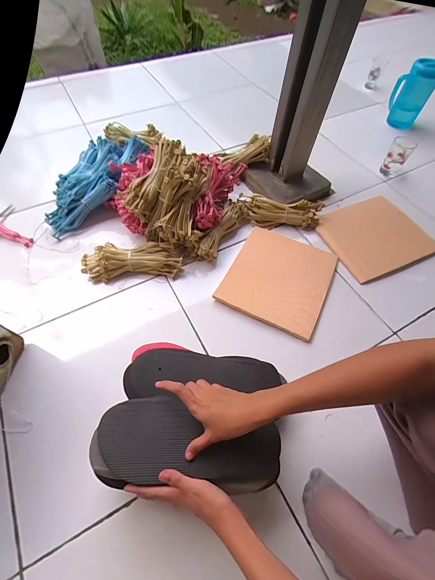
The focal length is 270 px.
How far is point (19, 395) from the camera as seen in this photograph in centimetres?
50.5

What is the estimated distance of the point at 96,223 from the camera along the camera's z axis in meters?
0.79

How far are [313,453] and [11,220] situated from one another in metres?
0.94

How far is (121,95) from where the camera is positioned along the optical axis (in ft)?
4.42

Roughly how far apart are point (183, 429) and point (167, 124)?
1.16 m

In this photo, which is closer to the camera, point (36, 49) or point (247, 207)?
point (247, 207)

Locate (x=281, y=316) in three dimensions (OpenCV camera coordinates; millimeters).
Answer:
(154, 64, 636)

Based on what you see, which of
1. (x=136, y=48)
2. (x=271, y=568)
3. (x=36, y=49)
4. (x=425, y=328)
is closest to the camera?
(x=271, y=568)

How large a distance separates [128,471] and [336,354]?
448mm

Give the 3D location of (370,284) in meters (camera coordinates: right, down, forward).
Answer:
(0.378, -0.014, 0.656)

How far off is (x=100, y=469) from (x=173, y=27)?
238.5 cm

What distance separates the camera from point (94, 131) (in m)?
1.03

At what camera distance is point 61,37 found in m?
1.22

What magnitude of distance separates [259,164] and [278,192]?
0.11m

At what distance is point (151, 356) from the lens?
474 millimetres

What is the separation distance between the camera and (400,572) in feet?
0.62

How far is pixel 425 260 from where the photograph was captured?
69.5 cm

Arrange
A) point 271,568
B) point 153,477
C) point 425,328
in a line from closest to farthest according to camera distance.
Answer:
point 271,568
point 153,477
point 425,328

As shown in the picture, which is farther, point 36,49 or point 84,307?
point 36,49

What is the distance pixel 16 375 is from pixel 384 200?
103.7cm

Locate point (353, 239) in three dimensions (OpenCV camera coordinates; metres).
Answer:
(0.372, -0.136, 0.727)

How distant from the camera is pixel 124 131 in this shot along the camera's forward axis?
34.52 inches
